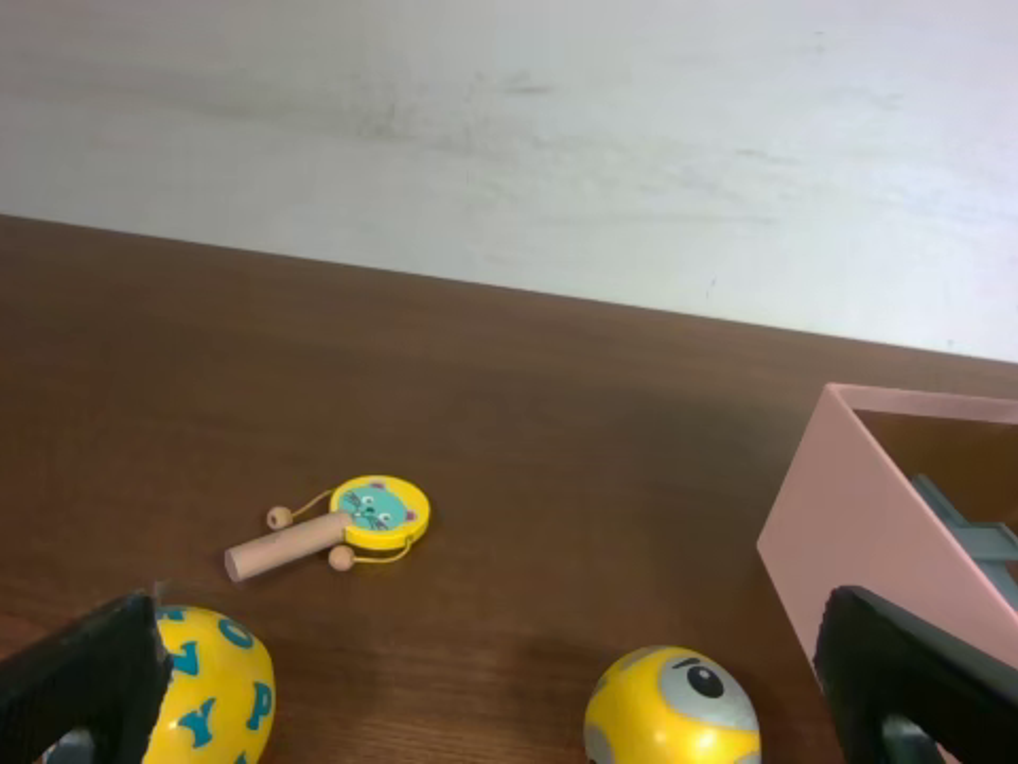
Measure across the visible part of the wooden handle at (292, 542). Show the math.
True size: about 5.8 cm
Edges: (228, 567), (351, 521)
Apparent size = sqrt((351 - 228)^2 + (567 - 521)^2) = 131 px
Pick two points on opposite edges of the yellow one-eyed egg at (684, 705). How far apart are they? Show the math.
True size: about 5.3 cm
Edges: (588, 705), (751, 705)
Apparent size = 751 - 588 = 163 px
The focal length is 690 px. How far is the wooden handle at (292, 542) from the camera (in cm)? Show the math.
Depth = focal length * true size / apparent size = 690 * 5.8 / 131 = 30.5 cm
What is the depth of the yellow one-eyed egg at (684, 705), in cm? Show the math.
Depth = focal length * true size / apparent size = 690 * 5.3 / 163 = 22.4 cm
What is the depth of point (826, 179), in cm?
55.5
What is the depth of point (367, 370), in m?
0.475
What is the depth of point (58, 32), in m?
0.554
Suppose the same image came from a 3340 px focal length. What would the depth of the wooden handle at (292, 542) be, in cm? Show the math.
Depth = focal length * true size / apparent size = 3340 * 5.8 / 131 = 147.9 cm
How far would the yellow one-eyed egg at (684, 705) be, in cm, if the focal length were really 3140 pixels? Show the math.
Depth = focal length * true size / apparent size = 3140 * 5.3 / 163 = 102.1 cm
